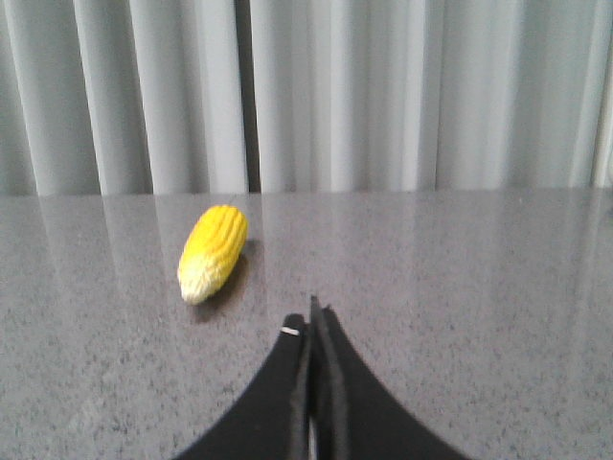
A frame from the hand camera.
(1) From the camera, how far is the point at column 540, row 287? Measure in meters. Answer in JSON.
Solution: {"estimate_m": 0.402}
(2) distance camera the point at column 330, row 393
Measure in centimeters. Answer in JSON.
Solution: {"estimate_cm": 7.8}
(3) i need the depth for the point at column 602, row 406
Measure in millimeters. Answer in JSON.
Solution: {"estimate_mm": 262}
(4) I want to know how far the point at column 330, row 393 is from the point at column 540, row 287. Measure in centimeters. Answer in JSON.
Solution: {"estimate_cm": 37.9}
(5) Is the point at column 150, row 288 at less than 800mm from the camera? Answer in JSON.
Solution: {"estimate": true}
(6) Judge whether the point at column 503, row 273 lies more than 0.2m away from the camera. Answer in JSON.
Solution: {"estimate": true}
